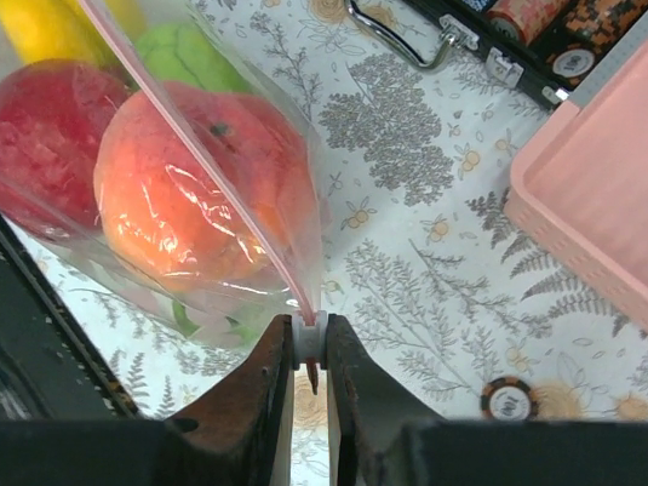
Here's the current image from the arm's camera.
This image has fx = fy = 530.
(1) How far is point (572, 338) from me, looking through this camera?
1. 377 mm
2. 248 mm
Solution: 1
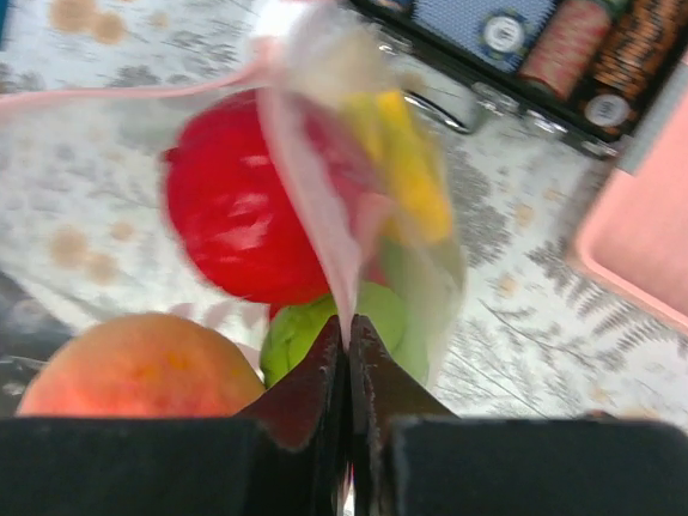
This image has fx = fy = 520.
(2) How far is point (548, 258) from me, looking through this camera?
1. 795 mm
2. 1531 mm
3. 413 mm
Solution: 3
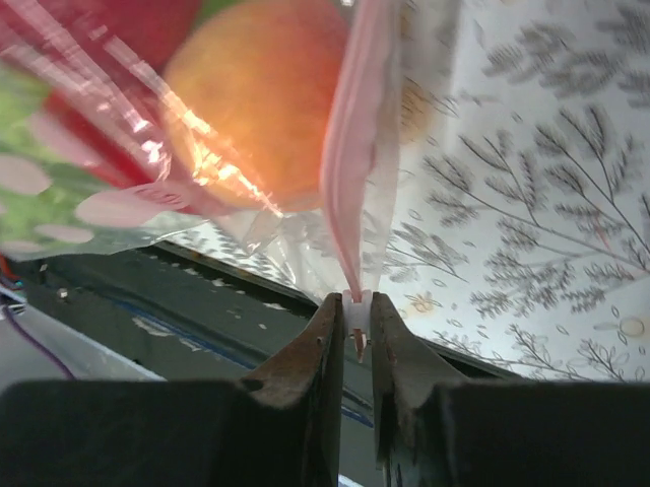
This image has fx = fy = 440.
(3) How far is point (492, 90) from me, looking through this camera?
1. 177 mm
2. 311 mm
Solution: 1
